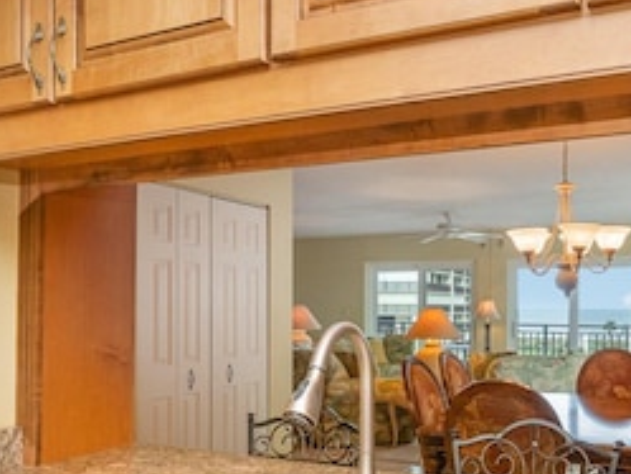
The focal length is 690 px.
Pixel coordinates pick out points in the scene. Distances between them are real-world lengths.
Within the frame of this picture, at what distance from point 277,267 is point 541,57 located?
399cm

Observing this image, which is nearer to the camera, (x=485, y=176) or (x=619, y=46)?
(x=619, y=46)

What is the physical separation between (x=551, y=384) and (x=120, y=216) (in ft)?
19.8

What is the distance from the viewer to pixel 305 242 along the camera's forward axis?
974cm

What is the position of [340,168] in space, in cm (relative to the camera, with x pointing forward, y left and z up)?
(488, -20, 46)

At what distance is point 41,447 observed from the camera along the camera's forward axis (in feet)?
6.12

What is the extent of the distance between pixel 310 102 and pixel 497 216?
622cm

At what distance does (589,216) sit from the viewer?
6.89 m

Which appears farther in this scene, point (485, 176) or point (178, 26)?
point (485, 176)

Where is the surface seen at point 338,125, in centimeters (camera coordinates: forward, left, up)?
(128, -5, 20)

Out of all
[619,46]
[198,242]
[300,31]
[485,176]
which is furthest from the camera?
[485,176]

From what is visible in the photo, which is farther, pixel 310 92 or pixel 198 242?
pixel 198 242

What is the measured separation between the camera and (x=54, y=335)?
191 centimetres

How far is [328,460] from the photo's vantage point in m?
2.66

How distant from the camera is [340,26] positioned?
1095 mm

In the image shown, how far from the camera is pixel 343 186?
5.63 meters

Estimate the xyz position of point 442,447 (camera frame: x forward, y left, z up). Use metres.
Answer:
(3.32, -0.64, -1.05)

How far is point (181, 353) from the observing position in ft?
13.4

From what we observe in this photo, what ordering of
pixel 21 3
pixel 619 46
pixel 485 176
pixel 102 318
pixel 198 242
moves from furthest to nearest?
1. pixel 485 176
2. pixel 198 242
3. pixel 102 318
4. pixel 21 3
5. pixel 619 46

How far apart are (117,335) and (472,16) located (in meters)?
1.49

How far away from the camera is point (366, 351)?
124cm

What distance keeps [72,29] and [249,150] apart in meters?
0.41

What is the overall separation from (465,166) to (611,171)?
110 centimetres
